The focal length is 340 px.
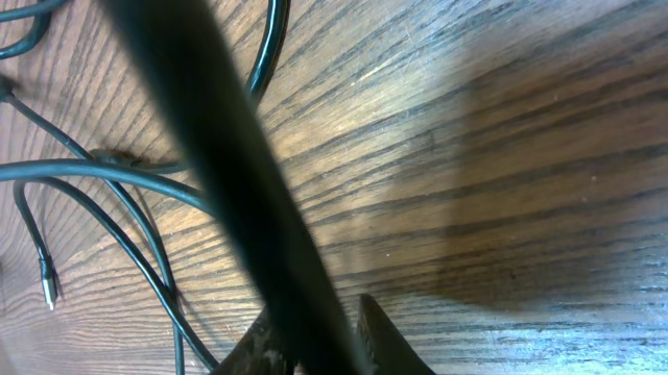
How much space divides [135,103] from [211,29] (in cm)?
6.1

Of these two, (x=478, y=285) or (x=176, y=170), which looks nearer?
(x=478, y=285)

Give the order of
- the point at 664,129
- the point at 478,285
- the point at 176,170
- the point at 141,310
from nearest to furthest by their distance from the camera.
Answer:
the point at 664,129 → the point at 478,285 → the point at 176,170 → the point at 141,310

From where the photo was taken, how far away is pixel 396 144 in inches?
3.48

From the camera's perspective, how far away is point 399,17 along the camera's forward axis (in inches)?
3.10

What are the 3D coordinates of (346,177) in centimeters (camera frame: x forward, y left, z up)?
(9.9, -0.4, 0.2)

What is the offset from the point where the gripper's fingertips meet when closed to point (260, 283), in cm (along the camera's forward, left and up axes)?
(3.4, 2.7, -0.3)

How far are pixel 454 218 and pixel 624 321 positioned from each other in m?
0.041

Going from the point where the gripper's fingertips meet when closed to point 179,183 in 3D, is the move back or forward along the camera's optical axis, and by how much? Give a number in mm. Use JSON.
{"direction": "forward", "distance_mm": 42}

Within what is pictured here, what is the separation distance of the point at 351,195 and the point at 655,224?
0.221ft

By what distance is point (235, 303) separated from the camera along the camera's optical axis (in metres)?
0.148

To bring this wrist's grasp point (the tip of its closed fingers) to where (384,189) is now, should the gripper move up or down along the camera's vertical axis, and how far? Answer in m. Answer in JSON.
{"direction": "up", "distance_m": 0.034}

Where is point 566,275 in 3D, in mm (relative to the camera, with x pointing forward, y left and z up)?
(77, -54, -21)

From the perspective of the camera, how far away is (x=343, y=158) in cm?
9.8

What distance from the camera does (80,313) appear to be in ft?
0.852

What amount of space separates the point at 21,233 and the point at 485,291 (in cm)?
35.2

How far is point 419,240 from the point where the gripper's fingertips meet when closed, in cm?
3.2

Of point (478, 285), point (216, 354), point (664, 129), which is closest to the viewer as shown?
point (664, 129)

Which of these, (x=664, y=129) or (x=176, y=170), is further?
(x=176, y=170)

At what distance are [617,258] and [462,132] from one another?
4.2 centimetres

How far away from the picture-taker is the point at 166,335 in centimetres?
19.4

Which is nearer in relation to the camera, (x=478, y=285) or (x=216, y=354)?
(x=478, y=285)

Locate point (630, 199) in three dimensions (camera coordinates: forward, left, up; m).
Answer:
(0.067, -0.060, -0.003)

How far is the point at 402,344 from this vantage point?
0.065 metres

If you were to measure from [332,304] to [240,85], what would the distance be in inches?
2.99

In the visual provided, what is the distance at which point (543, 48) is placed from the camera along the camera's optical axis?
6.7cm

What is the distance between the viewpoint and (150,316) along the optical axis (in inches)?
7.72
